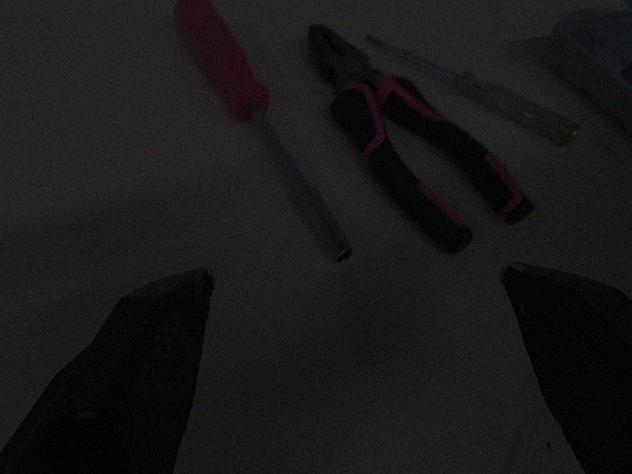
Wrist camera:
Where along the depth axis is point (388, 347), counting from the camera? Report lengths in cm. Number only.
15.2
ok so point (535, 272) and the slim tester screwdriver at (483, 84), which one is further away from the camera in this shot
slim tester screwdriver at (483, 84)
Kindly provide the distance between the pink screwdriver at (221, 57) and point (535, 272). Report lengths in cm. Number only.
18.1
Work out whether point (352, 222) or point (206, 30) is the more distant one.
point (206, 30)
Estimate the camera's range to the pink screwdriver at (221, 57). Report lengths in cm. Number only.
21.2
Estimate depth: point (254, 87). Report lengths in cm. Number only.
20.4
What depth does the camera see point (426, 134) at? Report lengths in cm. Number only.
21.1
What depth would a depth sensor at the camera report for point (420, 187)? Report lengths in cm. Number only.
17.8
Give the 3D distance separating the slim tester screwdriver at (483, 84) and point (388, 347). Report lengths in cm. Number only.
16.8
